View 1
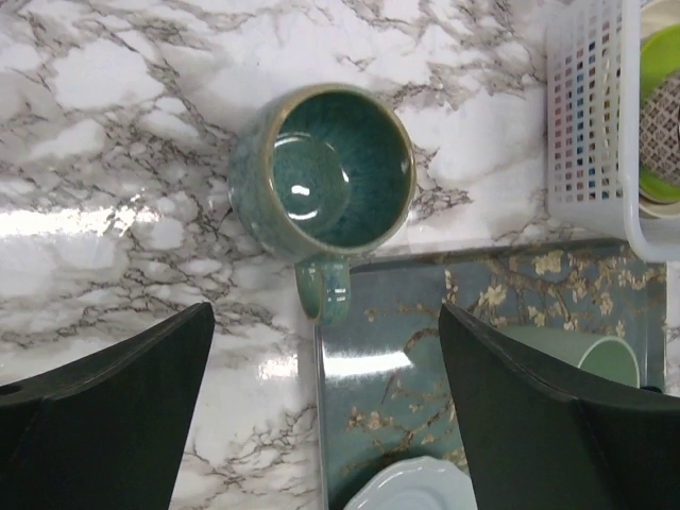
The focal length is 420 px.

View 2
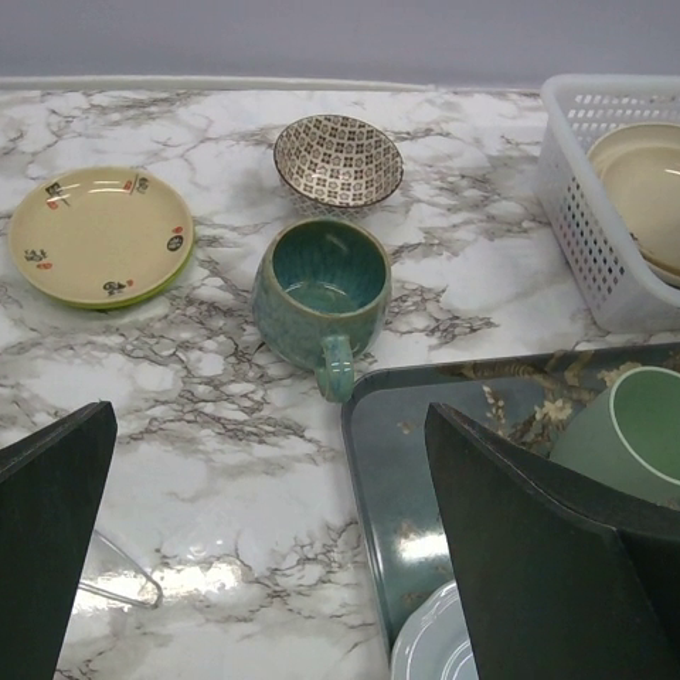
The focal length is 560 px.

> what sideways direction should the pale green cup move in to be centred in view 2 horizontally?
left
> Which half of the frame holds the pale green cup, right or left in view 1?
right
